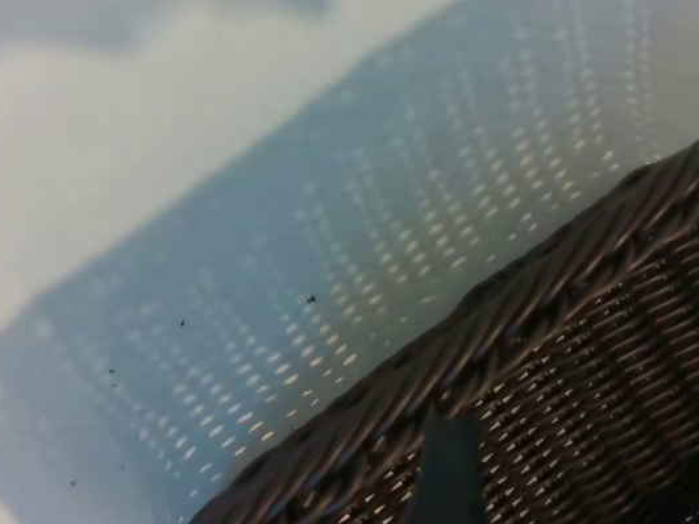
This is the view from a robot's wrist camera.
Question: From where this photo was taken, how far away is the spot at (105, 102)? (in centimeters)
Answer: 21.3

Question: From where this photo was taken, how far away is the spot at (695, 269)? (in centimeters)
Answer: 27.4

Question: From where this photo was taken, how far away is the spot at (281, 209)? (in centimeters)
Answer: 23.1

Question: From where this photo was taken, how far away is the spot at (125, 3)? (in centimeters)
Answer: 21.1

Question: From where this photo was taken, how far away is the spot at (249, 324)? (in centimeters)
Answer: 23.3

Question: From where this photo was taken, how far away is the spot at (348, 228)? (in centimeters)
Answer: 23.9

